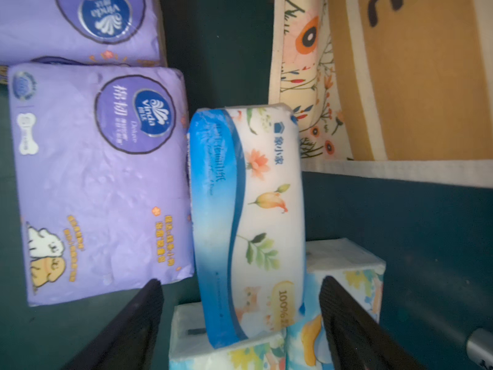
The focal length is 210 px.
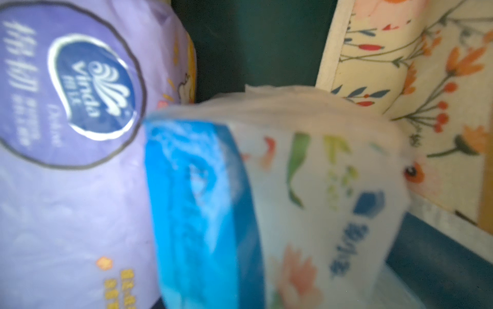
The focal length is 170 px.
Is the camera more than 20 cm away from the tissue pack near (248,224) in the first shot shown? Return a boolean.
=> false
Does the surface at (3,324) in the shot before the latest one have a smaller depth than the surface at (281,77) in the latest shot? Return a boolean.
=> false
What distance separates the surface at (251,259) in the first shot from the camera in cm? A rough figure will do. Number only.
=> 12
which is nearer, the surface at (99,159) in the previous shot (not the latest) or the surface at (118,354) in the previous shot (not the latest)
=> surface at (118,354) in the previous shot (not the latest)
